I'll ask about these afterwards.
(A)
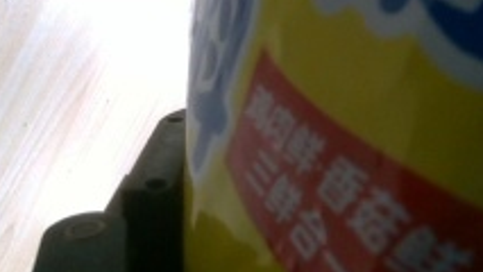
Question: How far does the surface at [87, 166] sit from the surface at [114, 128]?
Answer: 0.019m

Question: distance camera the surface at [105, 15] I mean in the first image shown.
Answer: 0.184m

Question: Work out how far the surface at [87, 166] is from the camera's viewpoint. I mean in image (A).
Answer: 0.203m

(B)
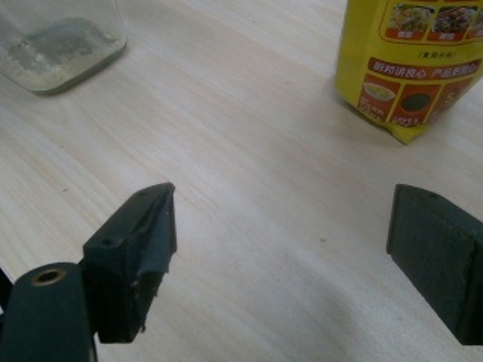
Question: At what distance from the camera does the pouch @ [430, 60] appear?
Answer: 0.134m

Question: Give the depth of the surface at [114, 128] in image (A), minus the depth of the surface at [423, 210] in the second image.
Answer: 0.121m

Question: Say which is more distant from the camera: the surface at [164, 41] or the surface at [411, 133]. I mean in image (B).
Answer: the surface at [164, 41]

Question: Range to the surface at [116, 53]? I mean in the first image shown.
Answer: 0.191m

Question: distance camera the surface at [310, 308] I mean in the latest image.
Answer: 0.128m

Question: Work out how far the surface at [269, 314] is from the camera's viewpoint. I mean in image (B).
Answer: 0.127m

